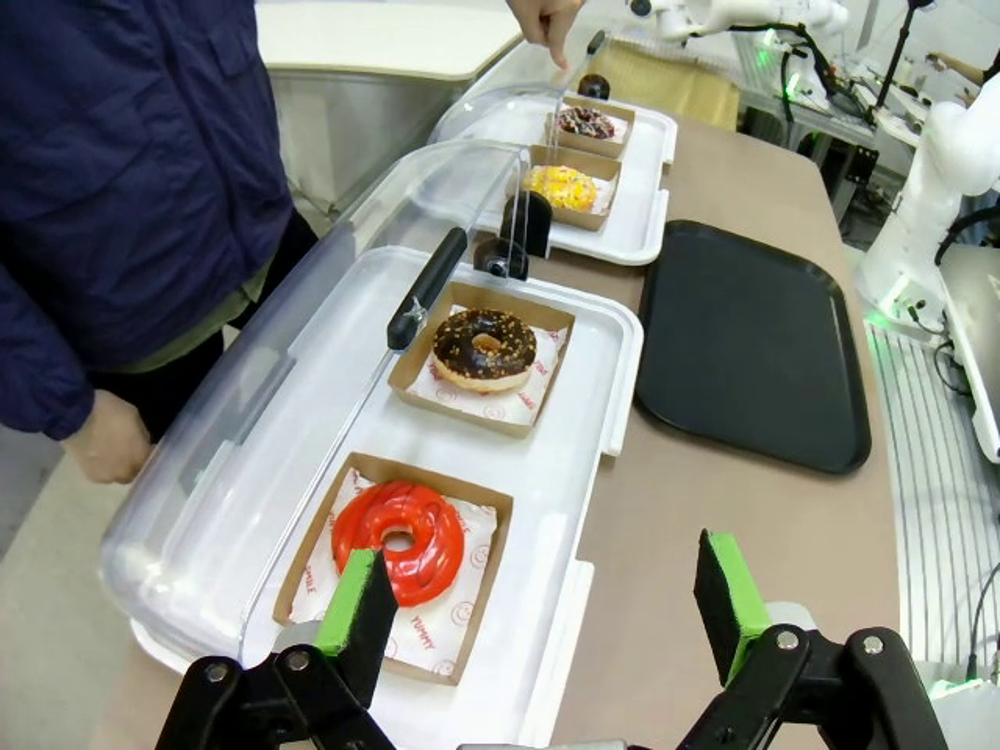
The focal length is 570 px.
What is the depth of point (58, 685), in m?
0.875
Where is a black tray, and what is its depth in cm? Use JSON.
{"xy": [747, 366], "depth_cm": 55.6}
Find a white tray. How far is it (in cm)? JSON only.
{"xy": [505, 699], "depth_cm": 33.9}
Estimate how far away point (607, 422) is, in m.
0.476
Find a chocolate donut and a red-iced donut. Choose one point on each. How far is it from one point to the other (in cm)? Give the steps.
Chocolate donut: at (485, 350), depth ~ 50.5 cm
Red-iced donut: at (394, 507), depth ~ 38.6 cm
Gap in the image plane ~ 13.0 cm
Depth gap = 50.5 - 38.6 = 11.9 cm
Total distance = sqrt(gap in the image plane**2 + depth gap**2) = sqrt(13.0**2 + 11.9**2) = 17.6 cm
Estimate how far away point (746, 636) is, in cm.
9.3
